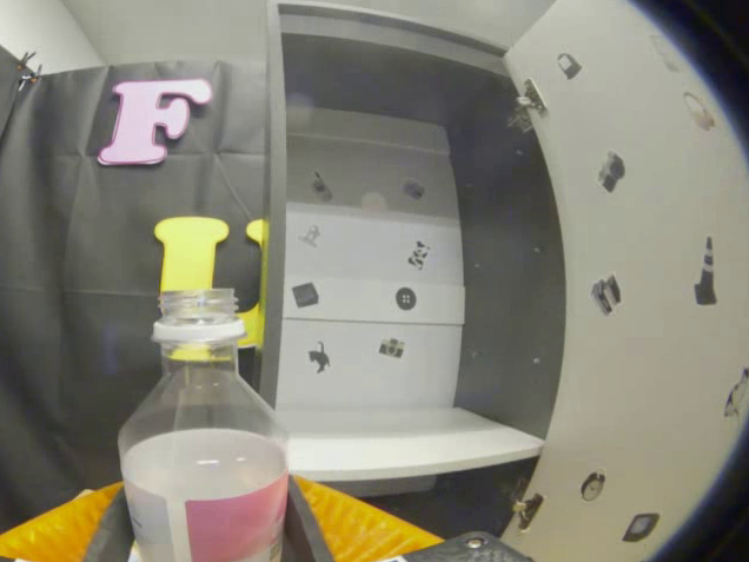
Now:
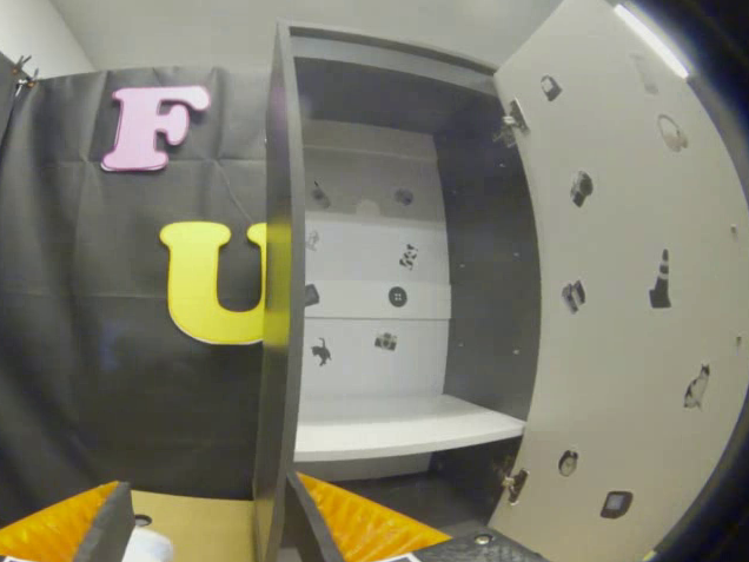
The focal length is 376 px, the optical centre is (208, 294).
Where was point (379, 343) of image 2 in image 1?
[385, 349]
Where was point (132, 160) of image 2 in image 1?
[129, 154]
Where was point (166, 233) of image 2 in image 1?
[161, 229]
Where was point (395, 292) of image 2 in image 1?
[402, 294]
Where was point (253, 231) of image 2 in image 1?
[252, 228]
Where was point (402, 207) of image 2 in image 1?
[411, 202]
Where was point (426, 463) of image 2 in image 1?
[431, 484]
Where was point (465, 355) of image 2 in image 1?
[479, 364]
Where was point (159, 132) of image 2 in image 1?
[158, 126]
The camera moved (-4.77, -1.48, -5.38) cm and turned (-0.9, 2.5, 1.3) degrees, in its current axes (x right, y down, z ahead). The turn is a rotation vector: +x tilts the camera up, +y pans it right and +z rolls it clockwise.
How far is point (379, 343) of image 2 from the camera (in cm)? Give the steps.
Match in image 1: (385, 349)
Lens distortion: too large to triangulate
Depth ≈ 67.9 cm
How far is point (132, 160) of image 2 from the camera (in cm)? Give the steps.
Match in image 1: (129, 154)
Lens distortion: too large to triangulate
Depth ≈ 96.0 cm
